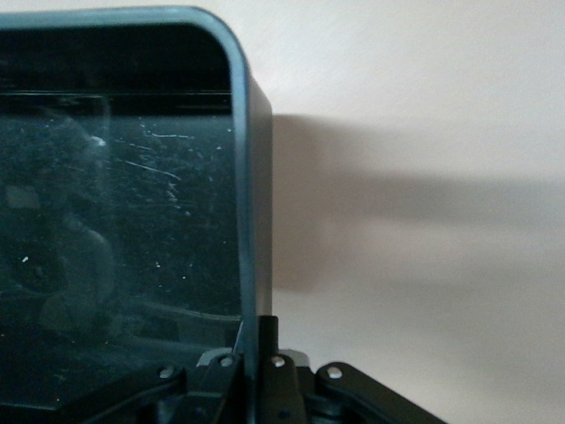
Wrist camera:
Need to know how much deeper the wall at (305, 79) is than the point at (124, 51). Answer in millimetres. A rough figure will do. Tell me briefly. Roughly 114 mm.
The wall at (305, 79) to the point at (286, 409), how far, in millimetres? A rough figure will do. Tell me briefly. I get 195 mm.
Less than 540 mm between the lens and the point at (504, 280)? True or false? True
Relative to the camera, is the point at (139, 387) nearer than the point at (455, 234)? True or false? True
